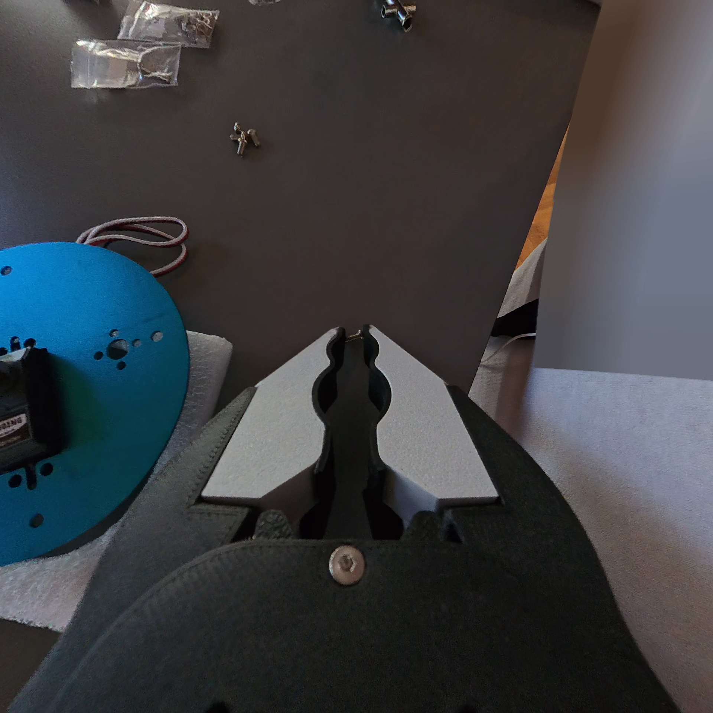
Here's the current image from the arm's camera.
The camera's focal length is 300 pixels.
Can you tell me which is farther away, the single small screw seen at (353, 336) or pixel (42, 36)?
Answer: pixel (42, 36)
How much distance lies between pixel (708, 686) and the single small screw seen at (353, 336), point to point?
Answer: 16 cm
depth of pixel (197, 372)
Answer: 13 cm
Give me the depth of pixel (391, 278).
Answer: 17 cm
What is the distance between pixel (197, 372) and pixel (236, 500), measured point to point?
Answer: 9 cm
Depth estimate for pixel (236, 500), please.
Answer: 6 cm
